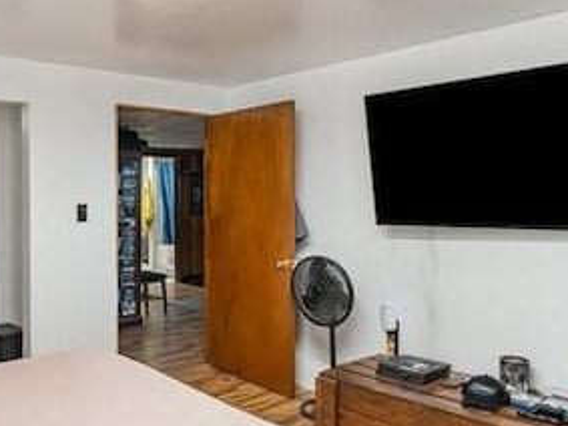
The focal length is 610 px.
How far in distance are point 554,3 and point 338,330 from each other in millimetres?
2356

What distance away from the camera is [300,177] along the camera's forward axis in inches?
181

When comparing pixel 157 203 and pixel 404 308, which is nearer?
pixel 404 308

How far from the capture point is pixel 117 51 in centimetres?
361

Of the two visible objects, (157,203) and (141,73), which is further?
(157,203)

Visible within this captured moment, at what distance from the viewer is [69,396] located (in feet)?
6.70

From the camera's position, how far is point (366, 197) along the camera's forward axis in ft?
13.8

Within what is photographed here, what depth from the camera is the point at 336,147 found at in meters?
4.34

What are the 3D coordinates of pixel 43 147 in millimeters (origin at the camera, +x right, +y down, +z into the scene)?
(-1595, -432, 3794)

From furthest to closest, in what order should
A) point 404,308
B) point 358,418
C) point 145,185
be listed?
point 145,185 > point 404,308 > point 358,418

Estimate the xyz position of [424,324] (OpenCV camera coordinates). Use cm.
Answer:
(81, 67, 395)

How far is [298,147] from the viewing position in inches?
180

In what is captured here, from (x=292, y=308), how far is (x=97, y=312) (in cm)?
136

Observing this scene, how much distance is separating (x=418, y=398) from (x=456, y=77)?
1.82m

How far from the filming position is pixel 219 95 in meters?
4.98

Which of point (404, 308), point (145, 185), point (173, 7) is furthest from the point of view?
point (145, 185)

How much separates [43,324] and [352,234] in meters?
2.16

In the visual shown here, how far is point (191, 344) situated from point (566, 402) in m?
3.37

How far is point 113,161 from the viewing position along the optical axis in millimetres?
4147

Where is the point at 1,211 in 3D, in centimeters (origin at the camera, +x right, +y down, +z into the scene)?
(-234, -1, 470)

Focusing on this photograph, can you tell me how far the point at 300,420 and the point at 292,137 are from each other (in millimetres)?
1846

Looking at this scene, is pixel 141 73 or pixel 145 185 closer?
pixel 141 73

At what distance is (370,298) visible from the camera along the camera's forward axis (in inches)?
165
